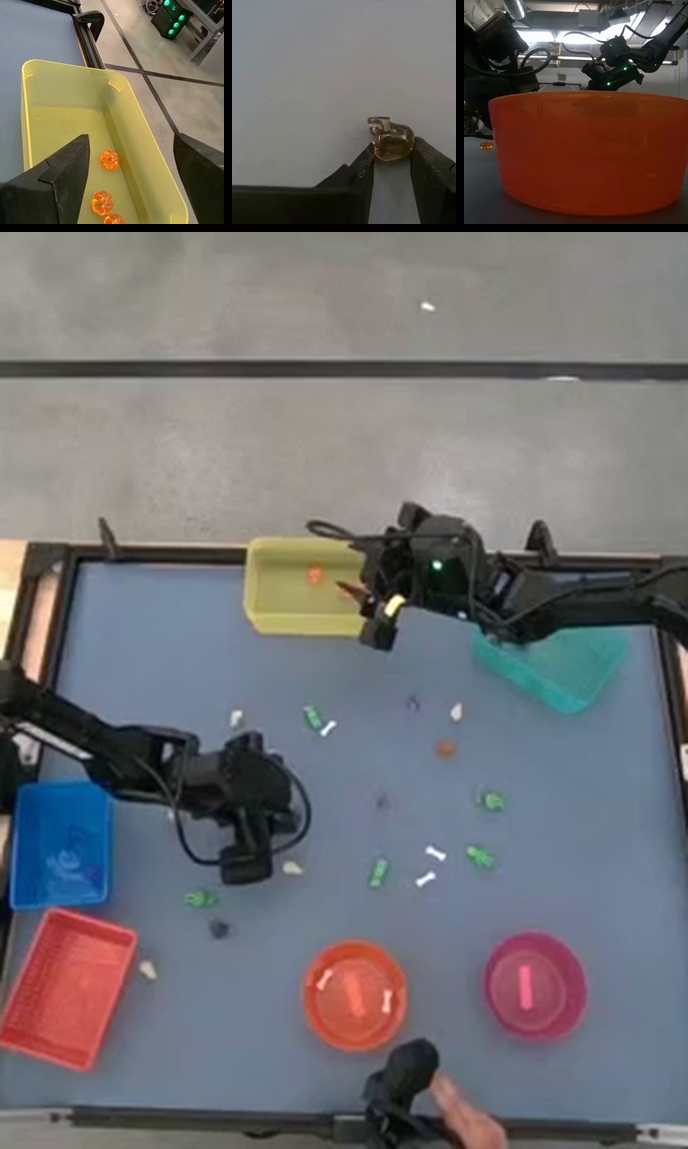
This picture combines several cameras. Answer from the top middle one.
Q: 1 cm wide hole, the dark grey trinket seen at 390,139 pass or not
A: no
